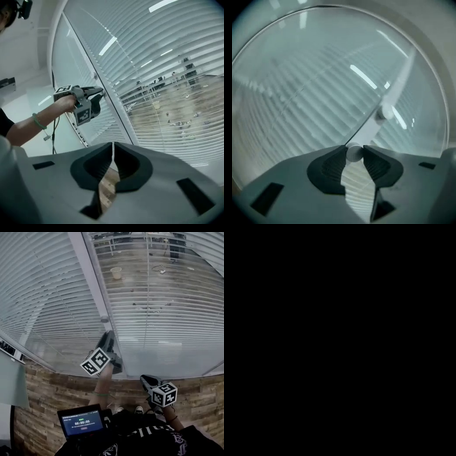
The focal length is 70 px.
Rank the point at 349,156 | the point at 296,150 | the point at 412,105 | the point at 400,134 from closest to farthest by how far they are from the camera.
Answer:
the point at 349,156
the point at 296,150
the point at 400,134
the point at 412,105

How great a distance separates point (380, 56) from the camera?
190 mm

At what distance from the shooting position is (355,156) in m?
0.09

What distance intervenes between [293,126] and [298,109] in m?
0.04

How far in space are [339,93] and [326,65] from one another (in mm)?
92

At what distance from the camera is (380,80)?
0.570 feet

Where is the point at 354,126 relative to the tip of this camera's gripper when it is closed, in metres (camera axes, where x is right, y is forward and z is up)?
(0.000, 0.040, 0.019)

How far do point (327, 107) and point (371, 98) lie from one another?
0.372ft

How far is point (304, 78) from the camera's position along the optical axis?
0.488 feet

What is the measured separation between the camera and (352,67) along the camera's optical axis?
168 millimetres

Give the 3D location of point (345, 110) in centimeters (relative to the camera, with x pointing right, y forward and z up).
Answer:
(0.4, 15.2, 0.3)

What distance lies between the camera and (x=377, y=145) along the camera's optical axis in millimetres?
148

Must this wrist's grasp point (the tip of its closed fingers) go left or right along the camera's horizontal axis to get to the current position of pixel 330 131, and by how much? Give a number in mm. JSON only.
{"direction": "left", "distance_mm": 53}

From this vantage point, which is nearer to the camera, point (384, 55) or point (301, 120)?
point (301, 120)

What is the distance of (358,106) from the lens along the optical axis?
15.6 cm

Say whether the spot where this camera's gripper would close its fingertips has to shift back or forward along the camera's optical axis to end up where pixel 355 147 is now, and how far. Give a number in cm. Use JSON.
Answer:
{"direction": "back", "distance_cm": 1.9}

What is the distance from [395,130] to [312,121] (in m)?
0.23

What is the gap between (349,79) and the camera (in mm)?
162

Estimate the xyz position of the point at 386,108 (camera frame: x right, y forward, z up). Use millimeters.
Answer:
(87, 116, 8)

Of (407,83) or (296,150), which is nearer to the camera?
(296,150)

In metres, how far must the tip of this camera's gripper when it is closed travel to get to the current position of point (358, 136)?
0.01

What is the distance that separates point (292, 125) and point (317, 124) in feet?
0.20

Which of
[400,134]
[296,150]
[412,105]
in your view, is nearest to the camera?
[296,150]

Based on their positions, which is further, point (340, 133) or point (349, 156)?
point (340, 133)

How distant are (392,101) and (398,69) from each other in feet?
0.70

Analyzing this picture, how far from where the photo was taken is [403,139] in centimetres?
16.0

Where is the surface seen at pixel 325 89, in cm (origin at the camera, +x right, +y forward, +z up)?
(-4.6, 15.2, 5.2)
